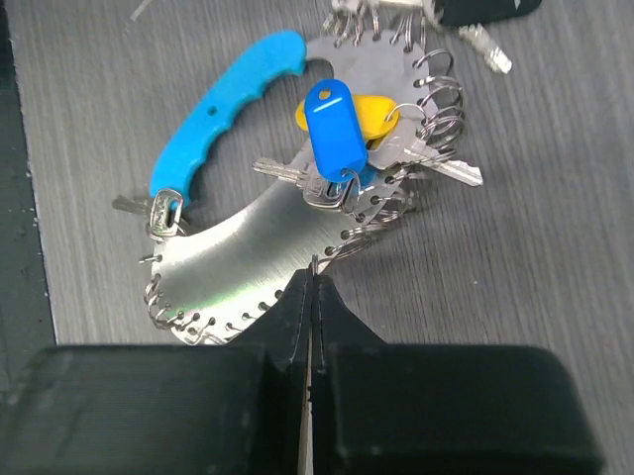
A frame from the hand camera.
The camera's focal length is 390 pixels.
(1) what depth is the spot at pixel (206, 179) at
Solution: 217 millimetres
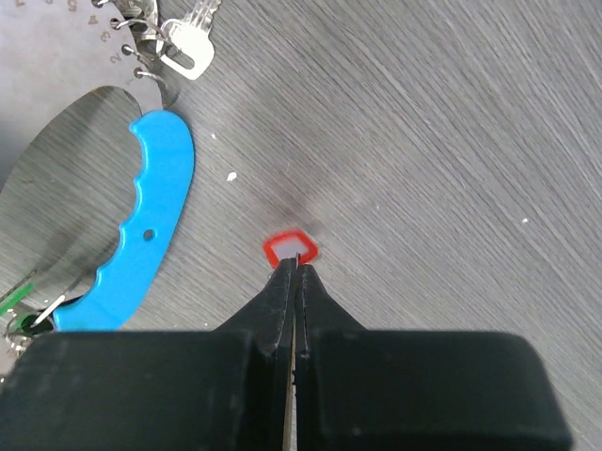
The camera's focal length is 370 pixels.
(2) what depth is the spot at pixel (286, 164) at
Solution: 194 millimetres
